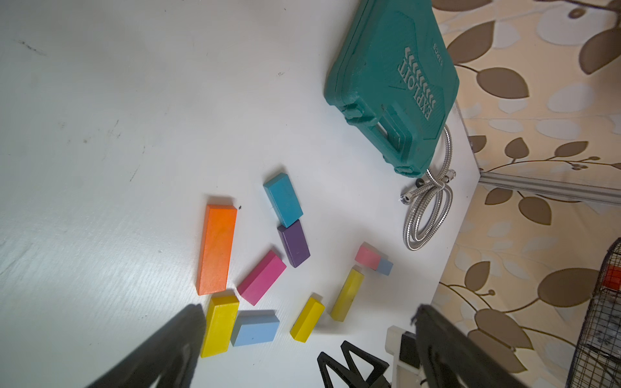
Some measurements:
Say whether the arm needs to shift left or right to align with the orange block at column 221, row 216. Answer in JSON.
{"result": "left"}

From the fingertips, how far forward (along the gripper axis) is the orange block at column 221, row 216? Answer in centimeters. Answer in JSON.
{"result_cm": 12.7}

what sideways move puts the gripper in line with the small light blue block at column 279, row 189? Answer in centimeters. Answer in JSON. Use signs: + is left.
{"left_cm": 3.7}

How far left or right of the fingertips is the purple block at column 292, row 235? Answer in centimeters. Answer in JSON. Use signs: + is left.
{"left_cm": 2.4}

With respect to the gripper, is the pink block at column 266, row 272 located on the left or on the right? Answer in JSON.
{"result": "left"}

